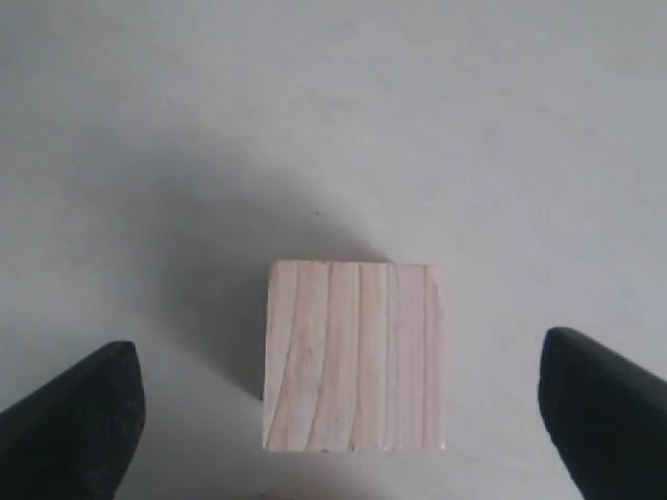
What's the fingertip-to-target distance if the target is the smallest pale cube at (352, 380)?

0.052 metres

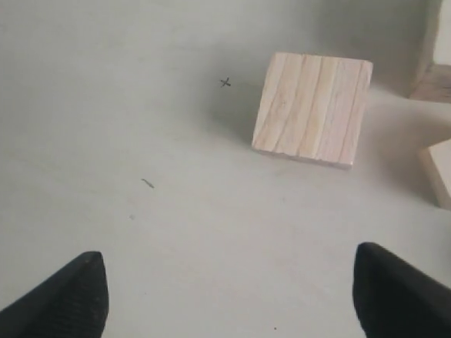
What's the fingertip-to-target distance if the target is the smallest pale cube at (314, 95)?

0.140 metres

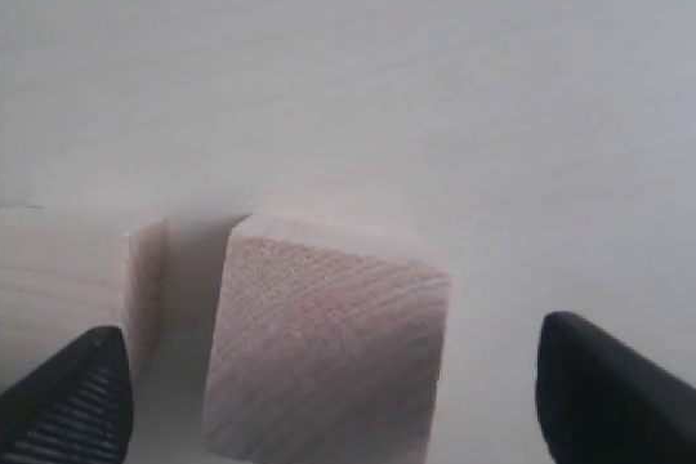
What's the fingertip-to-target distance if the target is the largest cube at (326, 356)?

0.016 metres

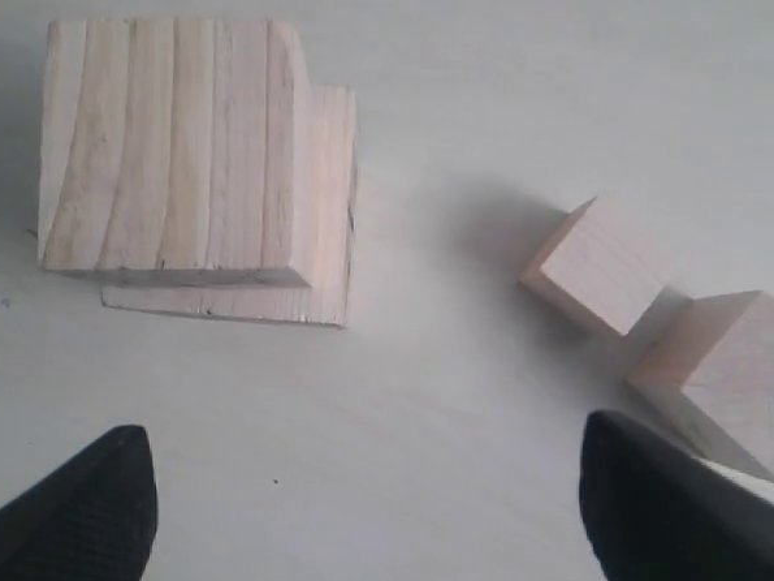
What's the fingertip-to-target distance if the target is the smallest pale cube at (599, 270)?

0.160 metres

